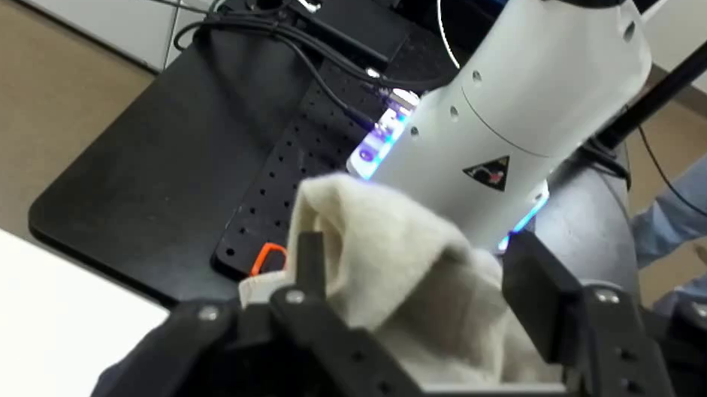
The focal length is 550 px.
Input: How far does the camera sit from the spot at [518, 84]?
(A) 24.8 cm (B) 46.8 cm (C) 167.4 cm (D) 88.5 cm
Output: (B)
Input: Distance of the spot at [538, 91] from the lens?
(A) 22.9 cm (B) 46.5 cm (C) 11.3 cm
Output: (B)
Input: Work out which of the spot at [550, 37] and the spot at [106, 335] is closer to the camera.
(A) the spot at [106, 335] (B) the spot at [550, 37]
Output: (A)
